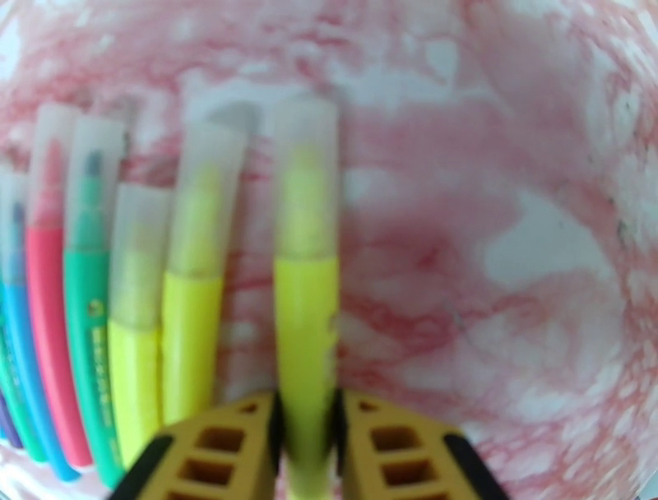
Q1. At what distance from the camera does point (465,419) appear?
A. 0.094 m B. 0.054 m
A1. A.

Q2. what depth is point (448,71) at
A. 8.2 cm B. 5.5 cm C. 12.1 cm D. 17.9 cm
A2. A.

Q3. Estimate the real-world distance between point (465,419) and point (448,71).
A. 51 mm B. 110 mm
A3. B.

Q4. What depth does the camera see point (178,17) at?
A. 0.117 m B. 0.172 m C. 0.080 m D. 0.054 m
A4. C.

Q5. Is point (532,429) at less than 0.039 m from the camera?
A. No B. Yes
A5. A.

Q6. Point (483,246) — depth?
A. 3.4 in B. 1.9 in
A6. A.

